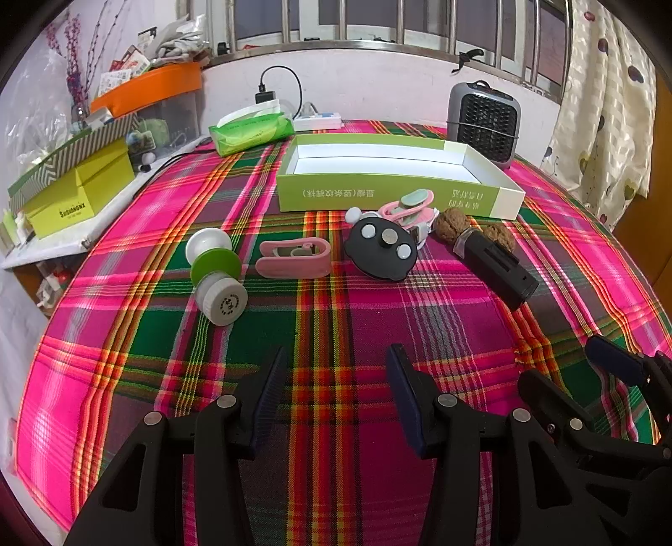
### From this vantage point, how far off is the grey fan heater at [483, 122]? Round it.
~28 cm

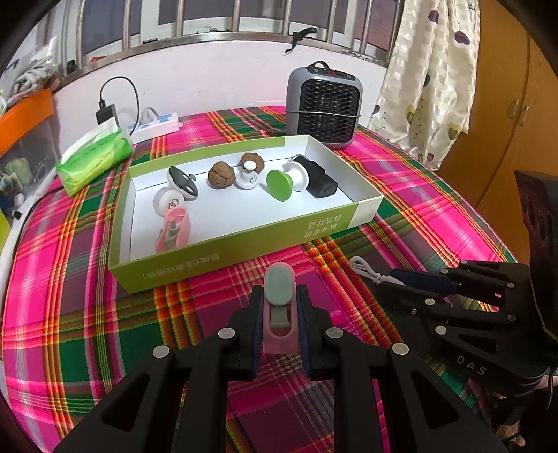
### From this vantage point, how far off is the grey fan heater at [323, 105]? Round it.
~26 cm

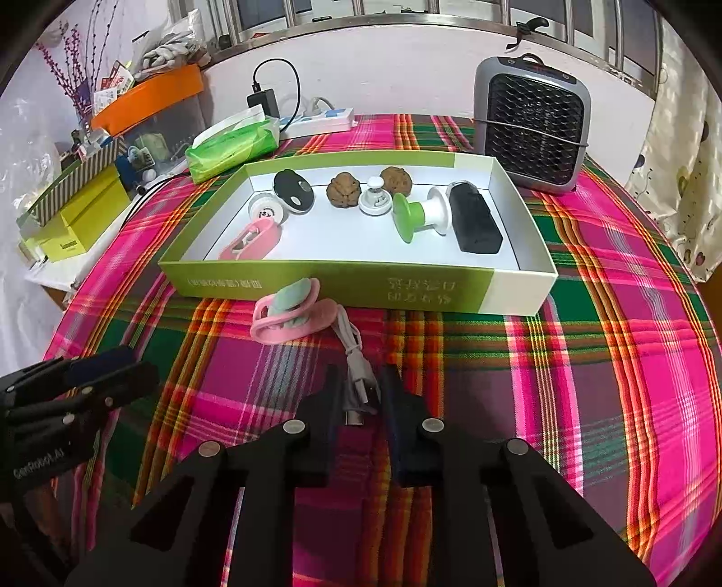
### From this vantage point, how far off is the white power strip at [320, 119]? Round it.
~36 cm

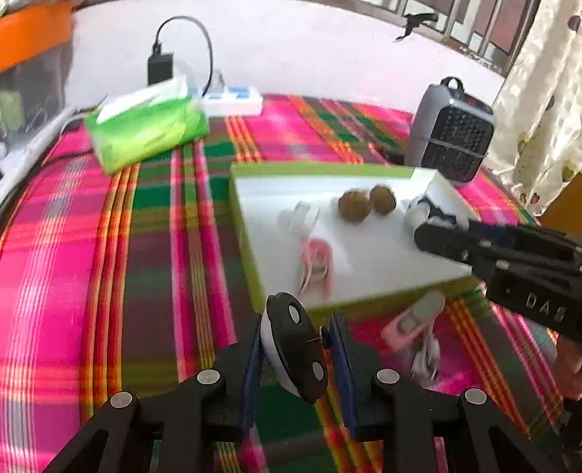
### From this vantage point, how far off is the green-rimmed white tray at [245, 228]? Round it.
~19 cm

